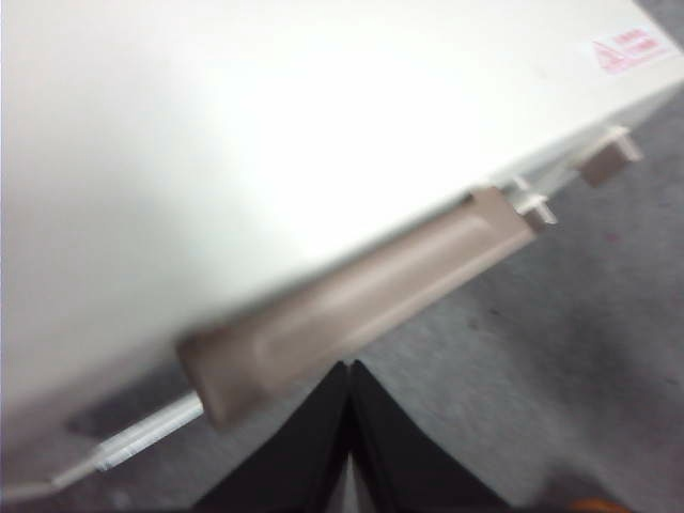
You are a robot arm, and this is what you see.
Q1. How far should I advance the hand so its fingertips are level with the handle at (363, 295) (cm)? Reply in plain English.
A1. 4cm ahead.

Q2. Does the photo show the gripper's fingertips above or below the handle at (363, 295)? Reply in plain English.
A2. In the photo, the gripper's fingertips are below the handle at (363, 295).

